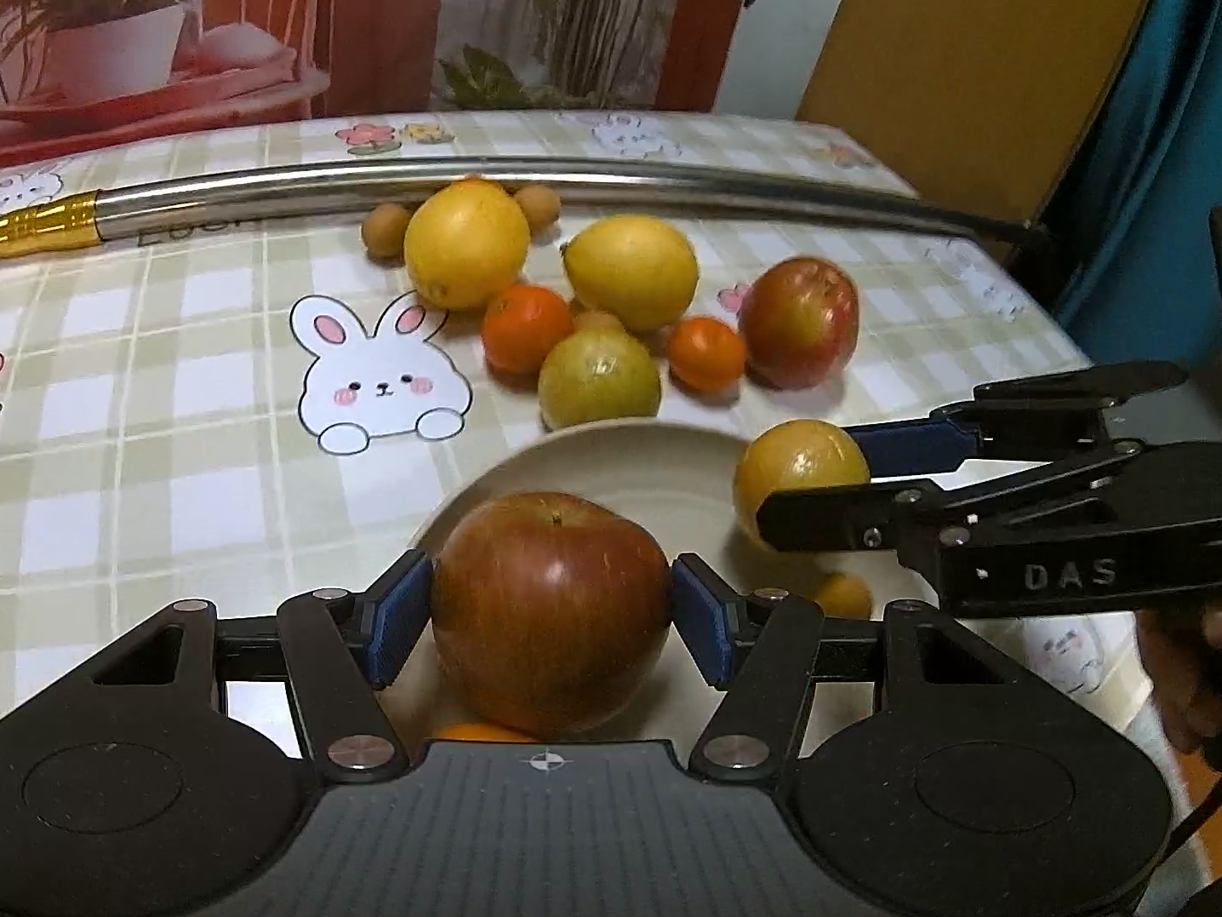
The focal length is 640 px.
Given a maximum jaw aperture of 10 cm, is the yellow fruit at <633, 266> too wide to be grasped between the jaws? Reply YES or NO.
NO
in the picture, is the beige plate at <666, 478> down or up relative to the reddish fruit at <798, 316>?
down
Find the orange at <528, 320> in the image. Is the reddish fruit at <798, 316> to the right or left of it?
right
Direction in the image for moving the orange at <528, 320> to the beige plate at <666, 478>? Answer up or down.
down
